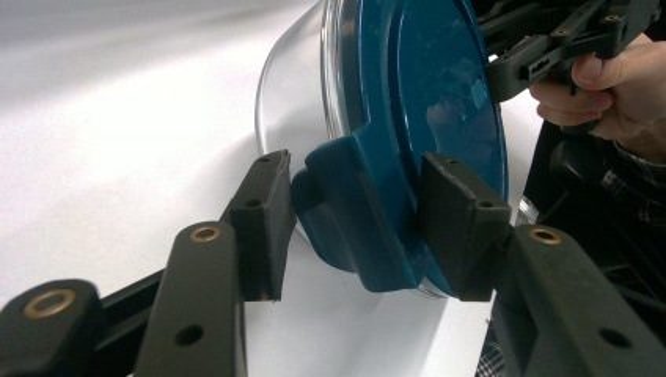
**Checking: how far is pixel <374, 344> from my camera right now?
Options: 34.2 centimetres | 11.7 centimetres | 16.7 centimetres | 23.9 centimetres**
16.7 centimetres

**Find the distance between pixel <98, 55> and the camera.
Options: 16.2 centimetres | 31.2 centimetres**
16.2 centimetres

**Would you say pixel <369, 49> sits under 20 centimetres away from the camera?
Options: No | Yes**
Yes

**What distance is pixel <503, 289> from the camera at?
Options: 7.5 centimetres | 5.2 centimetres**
7.5 centimetres

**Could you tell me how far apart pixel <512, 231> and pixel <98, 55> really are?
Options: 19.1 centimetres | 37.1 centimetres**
19.1 centimetres

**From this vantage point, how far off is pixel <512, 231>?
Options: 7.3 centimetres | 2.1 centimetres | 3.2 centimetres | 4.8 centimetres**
7.3 centimetres

